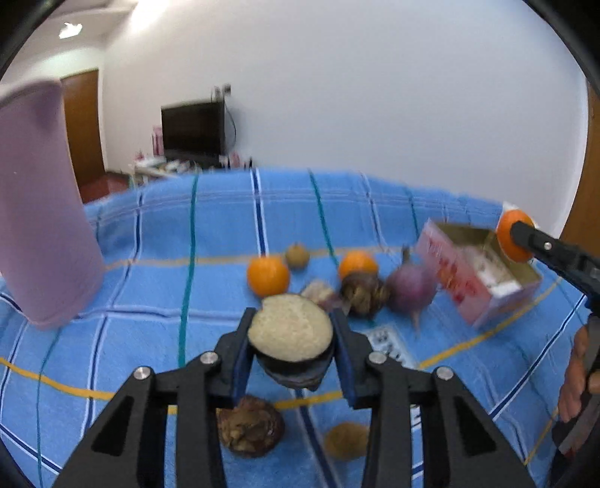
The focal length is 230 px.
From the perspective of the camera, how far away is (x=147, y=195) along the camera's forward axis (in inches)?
9.95

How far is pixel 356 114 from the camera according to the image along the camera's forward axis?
3.577ft

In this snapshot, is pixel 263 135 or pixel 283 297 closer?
pixel 283 297

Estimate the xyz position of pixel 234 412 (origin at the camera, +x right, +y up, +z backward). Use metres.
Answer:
(-0.033, -0.088, -0.105)

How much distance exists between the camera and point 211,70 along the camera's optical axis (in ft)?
4.154

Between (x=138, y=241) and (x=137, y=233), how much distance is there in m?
0.011

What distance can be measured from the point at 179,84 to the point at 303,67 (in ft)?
4.044

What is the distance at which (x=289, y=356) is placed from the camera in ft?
0.281

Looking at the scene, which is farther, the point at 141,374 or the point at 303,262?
the point at 303,262

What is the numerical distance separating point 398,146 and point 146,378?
4.497 ft

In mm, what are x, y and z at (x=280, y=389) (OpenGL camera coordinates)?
(-9, -90, -139)

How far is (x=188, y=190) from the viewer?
264mm

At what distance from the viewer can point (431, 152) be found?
1003 millimetres

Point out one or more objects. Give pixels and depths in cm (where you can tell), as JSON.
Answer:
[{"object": "small brown fruit", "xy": [297, 255], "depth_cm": 23.7}, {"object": "halved dark fruit", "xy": [291, 334], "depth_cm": 9.2}, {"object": "box", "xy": [473, 278], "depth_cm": 18.6}, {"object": "purple fruit", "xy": [411, 287], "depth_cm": 18.1}, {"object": "tall pink cylinder", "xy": [41, 210]}, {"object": "blue striped cloth", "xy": [150, 233], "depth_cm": 24.3}]

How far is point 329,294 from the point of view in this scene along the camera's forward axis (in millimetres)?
175

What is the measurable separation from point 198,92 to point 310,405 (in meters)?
2.099

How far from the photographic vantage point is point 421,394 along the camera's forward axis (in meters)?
0.061

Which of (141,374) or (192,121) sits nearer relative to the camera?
(141,374)
